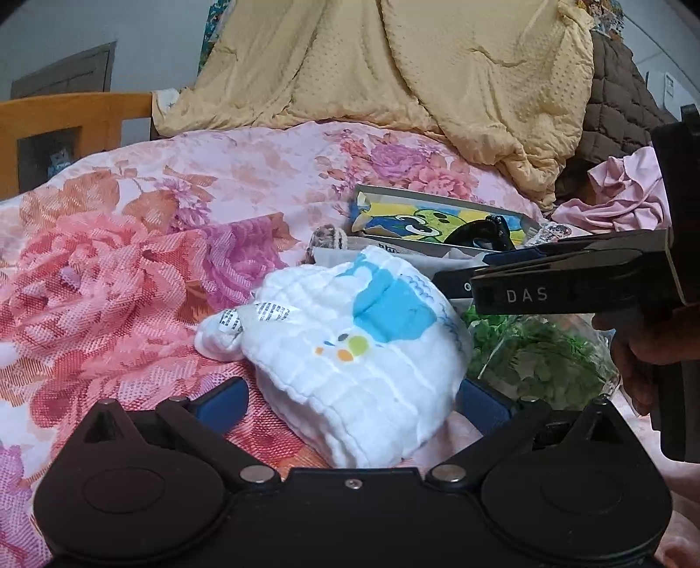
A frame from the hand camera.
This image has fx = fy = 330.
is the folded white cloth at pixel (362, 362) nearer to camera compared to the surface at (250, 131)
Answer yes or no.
yes

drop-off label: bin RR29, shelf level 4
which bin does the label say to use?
The label says to use bin RR29.

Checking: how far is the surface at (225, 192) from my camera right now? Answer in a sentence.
The camera is 31.1 cm from the surface at (225, 192).

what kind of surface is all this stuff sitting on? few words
A bed with floral bedding

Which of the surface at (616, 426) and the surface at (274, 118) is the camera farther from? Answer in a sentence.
The surface at (274, 118), it's more distant.

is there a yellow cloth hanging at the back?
Yes, a yellow cloth is draped at the back.

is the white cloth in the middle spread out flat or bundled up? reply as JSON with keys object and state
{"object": "white cloth", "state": "bundled up"}

